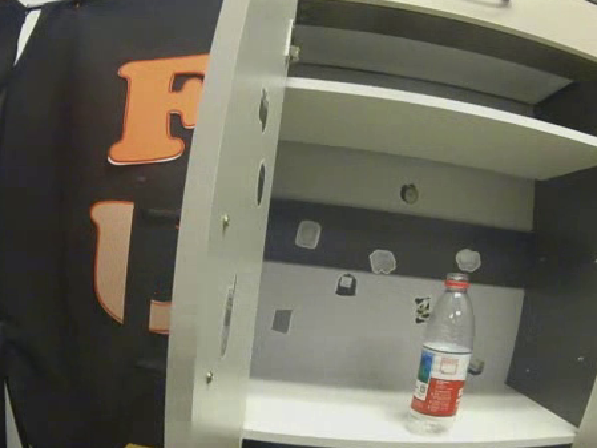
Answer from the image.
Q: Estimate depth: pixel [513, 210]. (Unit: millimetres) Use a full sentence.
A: The distance between the lens and pixel [513, 210] is 702 mm.
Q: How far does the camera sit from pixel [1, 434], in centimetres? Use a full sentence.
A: Pixel [1, 434] sits 65.6 cm from the camera.
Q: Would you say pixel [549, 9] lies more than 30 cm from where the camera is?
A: Yes.
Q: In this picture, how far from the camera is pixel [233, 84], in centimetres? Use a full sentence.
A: Measured from the camera, pixel [233, 84] is 20.5 cm away.
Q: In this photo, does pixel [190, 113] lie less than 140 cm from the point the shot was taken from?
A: Yes.
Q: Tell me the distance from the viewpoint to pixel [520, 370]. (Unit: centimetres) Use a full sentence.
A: Pixel [520, 370] has a depth from the camera of 63.1 cm.
